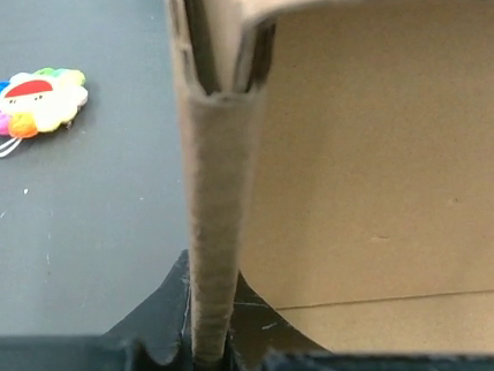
Tell me: which way should the gripper move sideways to avoid the box near column 372, row 74, left or right? left
Along the horizontal axis of the image, is the flower toy near column 31, row 104 left or right of the box near column 372, row 74? left
would the gripper's fingertips end up beyond the box near column 372, row 74 after going 0.02 m forward? Yes or no? yes
Would you say the flower toy near column 31, row 104 is farther from the viewer than the box near column 372, row 74, or closer to the viewer? farther
